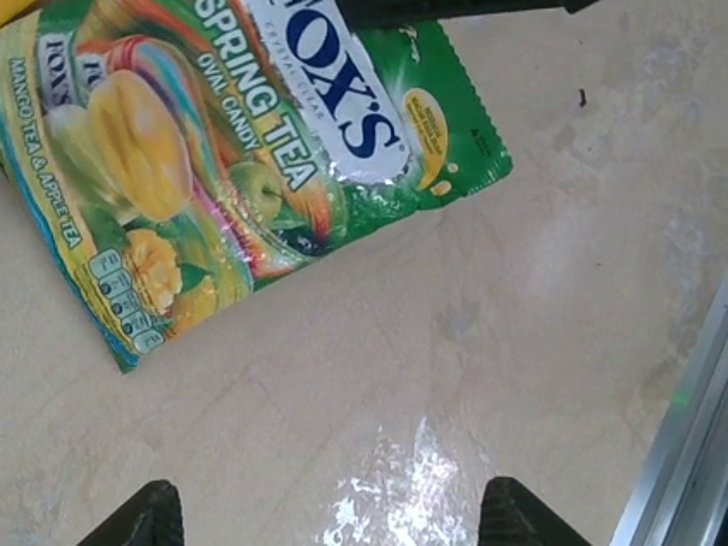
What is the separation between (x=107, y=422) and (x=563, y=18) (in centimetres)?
31.1

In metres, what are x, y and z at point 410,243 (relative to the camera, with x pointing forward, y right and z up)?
(0.314, 0.021, 0.014)

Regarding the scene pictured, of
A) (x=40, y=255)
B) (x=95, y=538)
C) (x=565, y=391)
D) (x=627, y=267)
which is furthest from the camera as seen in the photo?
(x=627, y=267)

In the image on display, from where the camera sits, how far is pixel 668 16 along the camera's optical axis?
40.4 cm

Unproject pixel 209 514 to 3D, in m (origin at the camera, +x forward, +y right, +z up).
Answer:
(0.260, -0.061, -0.095)

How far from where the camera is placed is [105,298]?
24.3 cm

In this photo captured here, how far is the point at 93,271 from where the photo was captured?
0.242 metres

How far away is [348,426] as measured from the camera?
11.32 inches

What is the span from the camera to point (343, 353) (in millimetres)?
293

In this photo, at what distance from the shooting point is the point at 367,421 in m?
0.291

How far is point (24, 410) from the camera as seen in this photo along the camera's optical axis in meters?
0.243

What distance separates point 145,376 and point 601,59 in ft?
0.962

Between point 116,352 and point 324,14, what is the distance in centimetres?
14.6

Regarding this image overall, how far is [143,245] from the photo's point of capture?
0.238 m

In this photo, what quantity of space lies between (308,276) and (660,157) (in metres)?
0.217

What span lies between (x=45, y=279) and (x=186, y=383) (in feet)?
0.224

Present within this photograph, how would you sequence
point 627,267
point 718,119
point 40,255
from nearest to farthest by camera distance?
point 40,255 → point 627,267 → point 718,119

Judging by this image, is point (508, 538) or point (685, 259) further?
point (685, 259)

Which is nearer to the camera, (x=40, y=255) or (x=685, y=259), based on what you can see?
(x=40, y=255)

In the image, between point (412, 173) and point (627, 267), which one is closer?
point (412, 173)

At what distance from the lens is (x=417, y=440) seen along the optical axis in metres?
0.298

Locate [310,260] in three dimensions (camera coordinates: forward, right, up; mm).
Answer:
(247, -20, 4)

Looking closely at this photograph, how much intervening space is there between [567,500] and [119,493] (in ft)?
0.665
